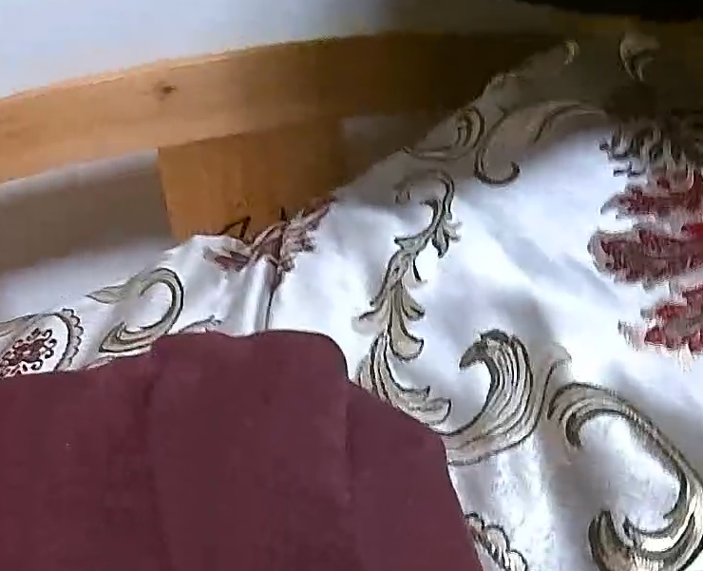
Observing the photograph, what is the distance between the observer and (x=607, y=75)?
341mm

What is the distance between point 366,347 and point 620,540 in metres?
0.139

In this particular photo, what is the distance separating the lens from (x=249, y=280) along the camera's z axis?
363mm

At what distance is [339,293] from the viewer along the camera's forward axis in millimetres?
329

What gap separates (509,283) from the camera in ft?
0.915

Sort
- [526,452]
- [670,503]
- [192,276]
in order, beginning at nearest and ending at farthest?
[670,503] < [526,452] < [192,276]

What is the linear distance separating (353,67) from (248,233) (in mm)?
129

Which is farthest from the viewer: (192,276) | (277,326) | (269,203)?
(269,203)

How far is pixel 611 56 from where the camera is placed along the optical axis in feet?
1.152

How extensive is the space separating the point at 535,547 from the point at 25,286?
393mm

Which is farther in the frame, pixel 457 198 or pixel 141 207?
pixel 141 207

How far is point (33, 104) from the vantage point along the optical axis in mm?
406

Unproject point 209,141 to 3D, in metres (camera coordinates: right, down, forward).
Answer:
(-0.088, -0.094, 0.438)

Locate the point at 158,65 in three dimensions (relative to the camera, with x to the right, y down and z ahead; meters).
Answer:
(-0.120, -0.145, 0.425)

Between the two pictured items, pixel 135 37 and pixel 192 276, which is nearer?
pixel 192 276

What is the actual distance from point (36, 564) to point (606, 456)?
17.2 centimetres

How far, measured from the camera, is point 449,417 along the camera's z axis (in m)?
0.254

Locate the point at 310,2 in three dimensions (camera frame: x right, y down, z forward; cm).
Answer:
(-2.8, -21.2, 49.3)

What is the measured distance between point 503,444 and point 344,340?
3.73 inches

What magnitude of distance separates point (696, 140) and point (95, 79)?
1.133ft

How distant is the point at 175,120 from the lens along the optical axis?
0.429 metres

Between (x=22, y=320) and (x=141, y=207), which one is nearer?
(x=22, y=320)

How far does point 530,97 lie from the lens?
0.356 m
